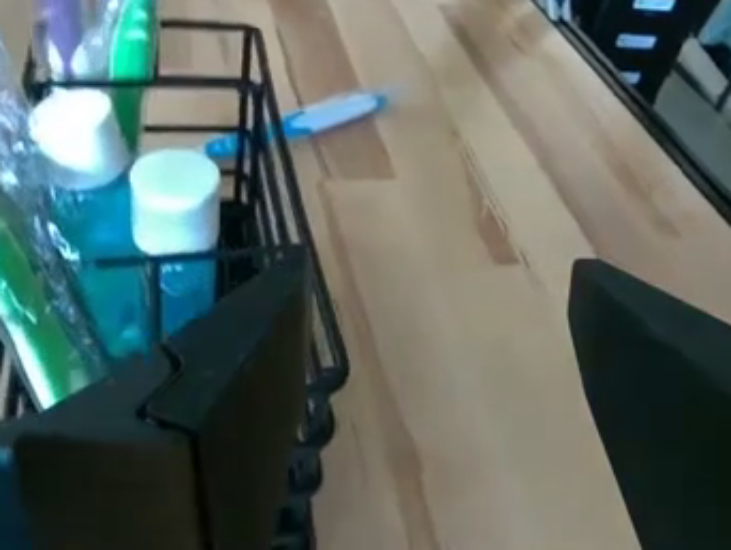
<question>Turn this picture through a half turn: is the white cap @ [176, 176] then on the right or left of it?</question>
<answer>right</answer>
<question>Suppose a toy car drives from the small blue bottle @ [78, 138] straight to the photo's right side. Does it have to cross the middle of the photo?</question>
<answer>yes</answer>
